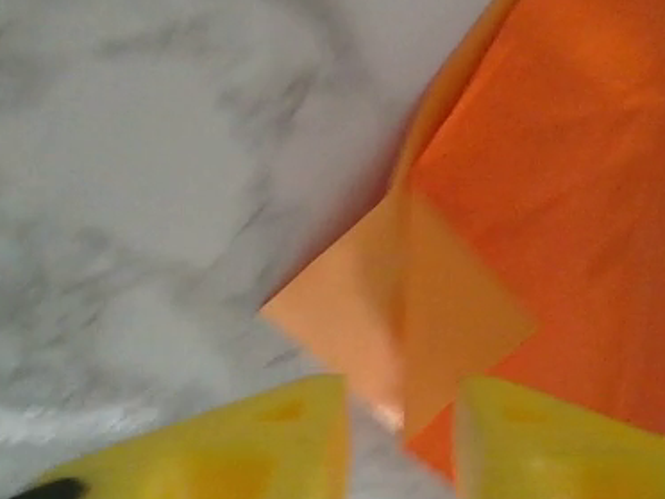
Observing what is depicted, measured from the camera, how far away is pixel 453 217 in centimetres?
21.1

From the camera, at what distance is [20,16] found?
125mm

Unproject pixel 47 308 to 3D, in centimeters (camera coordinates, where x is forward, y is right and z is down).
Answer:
(14.4, -5.6, 1.1)

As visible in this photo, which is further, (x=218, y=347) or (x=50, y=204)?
(x=218, y=347)

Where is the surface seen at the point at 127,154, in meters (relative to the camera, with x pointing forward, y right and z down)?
(0.145, -0.041, -0.019)

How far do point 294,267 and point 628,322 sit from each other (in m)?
0.198

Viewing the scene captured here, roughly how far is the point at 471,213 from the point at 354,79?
0.063 meters

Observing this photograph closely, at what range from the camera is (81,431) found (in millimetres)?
157

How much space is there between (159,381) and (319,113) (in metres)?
0.073

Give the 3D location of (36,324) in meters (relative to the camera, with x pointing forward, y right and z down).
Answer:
(0.144, -0.058, 0.014)

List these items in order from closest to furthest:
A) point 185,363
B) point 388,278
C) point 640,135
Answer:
point 185,363 → point 388,278 → point 640,135

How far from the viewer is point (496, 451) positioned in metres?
0.071

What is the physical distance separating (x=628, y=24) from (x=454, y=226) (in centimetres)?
10.7

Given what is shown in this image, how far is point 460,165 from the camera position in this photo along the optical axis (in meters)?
0.205

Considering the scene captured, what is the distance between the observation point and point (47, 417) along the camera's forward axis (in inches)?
5.96

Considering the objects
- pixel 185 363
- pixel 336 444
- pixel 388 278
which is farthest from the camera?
pixel 388 278

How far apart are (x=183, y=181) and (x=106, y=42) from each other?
3.4 centimetres

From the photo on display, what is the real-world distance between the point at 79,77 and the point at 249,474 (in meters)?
0.091

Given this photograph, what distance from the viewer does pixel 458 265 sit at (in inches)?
7.47

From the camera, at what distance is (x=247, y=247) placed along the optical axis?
6.71 inches

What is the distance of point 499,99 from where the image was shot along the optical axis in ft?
0.686

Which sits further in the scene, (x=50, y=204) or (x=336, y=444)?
(x=50, y=204)

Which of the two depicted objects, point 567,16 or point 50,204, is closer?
point 50,204
